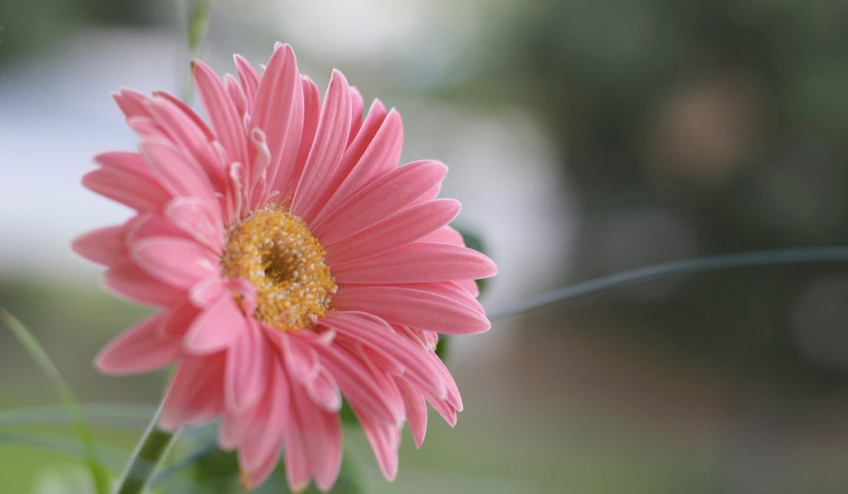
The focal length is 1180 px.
(1) From the camera, how far is the flower disc florets?
1: 15 centimeters 2: 24 centimeters 3: 38 centimeters
Solution: 2: 24 centimeters
